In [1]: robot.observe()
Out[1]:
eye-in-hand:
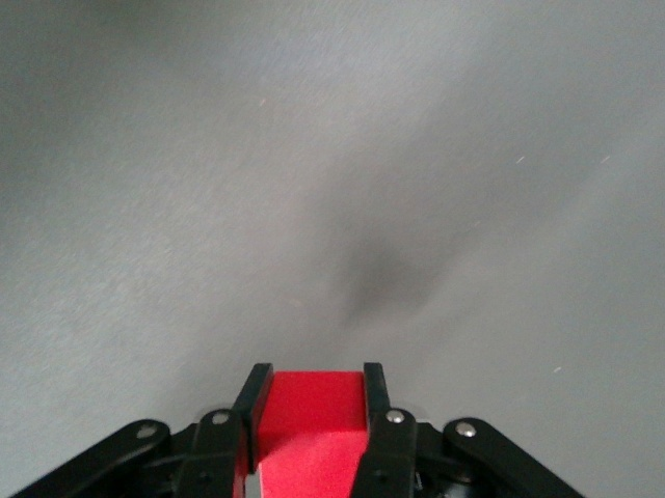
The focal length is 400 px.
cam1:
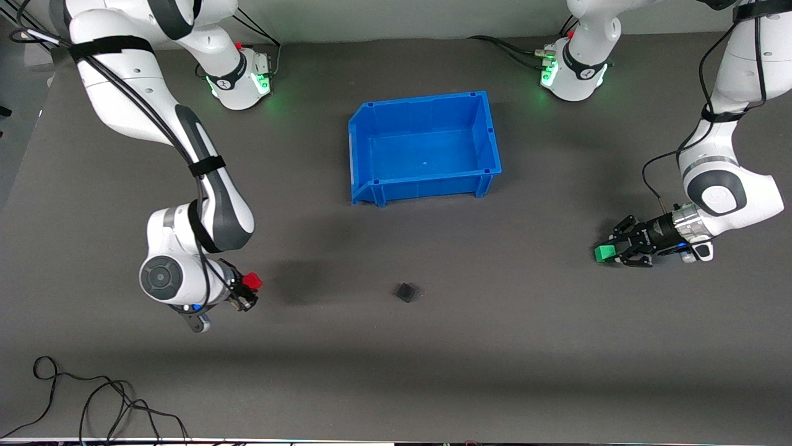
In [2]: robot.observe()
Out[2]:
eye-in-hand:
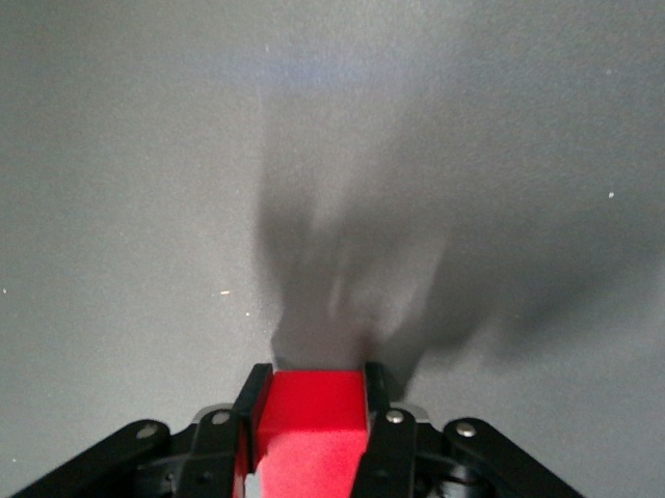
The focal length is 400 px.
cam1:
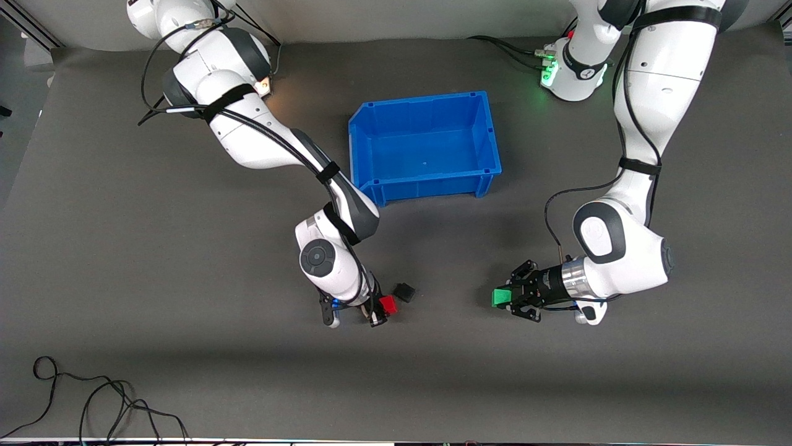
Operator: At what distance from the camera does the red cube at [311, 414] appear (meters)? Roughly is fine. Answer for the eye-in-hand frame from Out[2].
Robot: Roughly 0.12 m
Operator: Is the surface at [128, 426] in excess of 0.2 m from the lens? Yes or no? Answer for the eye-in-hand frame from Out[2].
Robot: No
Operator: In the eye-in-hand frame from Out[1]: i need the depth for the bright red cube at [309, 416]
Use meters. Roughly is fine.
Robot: Roughly 0.12 m
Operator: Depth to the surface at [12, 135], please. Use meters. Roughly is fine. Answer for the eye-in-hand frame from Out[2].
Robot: Roughly 0.15 m
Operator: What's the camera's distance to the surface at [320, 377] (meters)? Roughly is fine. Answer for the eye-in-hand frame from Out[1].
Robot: Roughly 0.14 m
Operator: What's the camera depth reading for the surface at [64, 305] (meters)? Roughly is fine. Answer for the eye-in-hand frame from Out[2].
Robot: Roughly 0.17 m
